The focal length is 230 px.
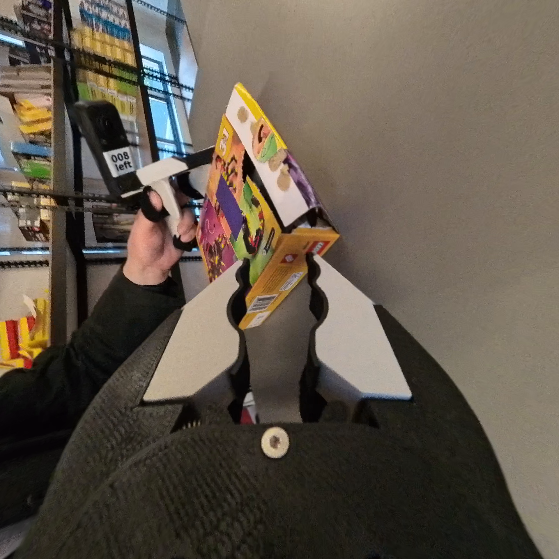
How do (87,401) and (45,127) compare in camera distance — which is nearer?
(87,401)

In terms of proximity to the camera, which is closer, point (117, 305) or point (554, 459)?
point (554, 459)

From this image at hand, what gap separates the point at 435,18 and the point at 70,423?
0.57 m

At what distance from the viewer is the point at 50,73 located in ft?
5.50

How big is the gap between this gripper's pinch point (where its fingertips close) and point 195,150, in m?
0.37

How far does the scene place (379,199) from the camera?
135 mm

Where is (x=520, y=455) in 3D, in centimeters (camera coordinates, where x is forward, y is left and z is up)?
(9.4, -9.7, -7.0)

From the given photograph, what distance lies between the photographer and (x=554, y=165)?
8.1 centimetres

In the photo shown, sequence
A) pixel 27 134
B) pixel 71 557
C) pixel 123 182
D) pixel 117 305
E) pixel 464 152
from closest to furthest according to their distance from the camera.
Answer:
1. pixel 71 557
2. pixel 464 152
3. pixel 123 182
4. pixel 117 305
5. pixel 27 134

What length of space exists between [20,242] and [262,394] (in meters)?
2.27

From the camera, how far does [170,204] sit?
262 millimetres

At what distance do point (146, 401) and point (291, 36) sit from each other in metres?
0.26

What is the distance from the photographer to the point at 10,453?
0.31 metres

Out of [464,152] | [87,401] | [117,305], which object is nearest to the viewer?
[464,152]

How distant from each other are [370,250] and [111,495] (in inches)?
5.67

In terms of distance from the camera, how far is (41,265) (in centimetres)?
160.6

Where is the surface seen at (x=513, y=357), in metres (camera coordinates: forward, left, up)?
(0.093, -0.093, -0.031)

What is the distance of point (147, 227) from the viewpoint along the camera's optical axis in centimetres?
29.3

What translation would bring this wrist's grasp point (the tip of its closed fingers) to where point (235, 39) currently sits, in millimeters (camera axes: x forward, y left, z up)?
(110, 48, 256)

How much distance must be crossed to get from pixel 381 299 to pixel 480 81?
0.10 metres

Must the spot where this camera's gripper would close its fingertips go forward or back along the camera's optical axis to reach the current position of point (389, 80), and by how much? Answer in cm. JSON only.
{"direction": "back", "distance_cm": 2.8}

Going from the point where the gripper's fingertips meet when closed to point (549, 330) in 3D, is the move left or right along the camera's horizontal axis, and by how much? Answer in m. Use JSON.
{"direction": "right", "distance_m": 0.099}

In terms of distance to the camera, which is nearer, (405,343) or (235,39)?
(405,343)

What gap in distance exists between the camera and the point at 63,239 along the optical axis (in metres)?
1.23

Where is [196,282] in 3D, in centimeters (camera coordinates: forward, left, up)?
(209.8, 74.1, -2.5)

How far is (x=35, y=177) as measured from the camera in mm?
1540

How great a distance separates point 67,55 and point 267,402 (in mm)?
2904
